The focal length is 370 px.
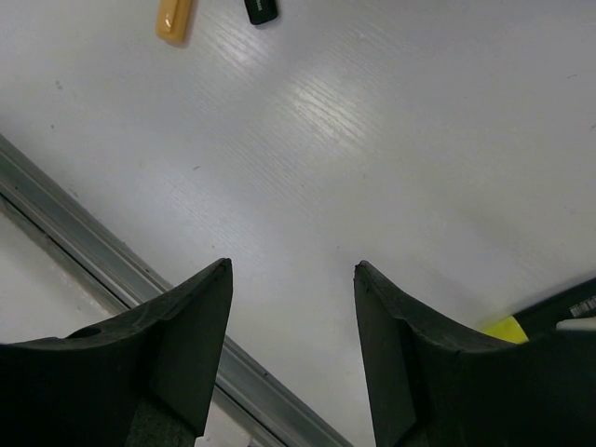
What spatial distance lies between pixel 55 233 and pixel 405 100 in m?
0.384

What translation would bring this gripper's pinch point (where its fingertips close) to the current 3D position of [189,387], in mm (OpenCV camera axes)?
(-25, 25, -52)

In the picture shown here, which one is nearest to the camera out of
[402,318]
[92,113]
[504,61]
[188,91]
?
[402,318]

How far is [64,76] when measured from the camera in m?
0.348

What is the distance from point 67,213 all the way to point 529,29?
0.451 meters

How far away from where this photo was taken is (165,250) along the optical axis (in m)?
0.350

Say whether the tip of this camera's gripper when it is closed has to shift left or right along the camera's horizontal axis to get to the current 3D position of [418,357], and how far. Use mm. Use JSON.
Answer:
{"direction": "right", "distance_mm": 26}

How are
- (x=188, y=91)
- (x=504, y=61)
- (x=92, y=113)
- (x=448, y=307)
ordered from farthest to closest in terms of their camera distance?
(x=92, y=113) → (x=188, y=91) → (x=448, y=307) → (x=504, y=61)

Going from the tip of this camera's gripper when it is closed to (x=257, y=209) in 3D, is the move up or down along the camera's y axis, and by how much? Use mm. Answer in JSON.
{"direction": "up", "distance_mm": 29}

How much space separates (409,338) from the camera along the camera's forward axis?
0.242 feet

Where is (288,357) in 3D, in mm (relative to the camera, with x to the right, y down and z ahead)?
(-17, 125, 336)

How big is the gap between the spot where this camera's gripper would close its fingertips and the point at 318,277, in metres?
0.173

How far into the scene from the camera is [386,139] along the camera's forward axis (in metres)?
0.291

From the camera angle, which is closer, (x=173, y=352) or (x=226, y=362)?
(x=173, y=352)

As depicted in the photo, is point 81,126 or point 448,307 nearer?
point 448,307

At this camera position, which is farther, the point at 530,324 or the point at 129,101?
the point at 129,101

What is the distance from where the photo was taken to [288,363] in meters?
0.337

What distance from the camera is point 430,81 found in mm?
278

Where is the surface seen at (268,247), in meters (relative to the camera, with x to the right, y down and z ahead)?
(-0.033, 0.023, 0.325)

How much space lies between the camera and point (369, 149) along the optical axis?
295mm

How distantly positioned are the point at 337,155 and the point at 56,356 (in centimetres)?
27.0

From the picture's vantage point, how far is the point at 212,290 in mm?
119

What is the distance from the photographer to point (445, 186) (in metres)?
0.285

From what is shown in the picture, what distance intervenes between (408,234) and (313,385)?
164 mm

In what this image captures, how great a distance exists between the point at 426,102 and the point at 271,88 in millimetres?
126

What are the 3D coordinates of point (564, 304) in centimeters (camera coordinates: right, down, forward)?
(19.1, 6.1, 26.7)

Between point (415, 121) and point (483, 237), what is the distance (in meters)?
0.105
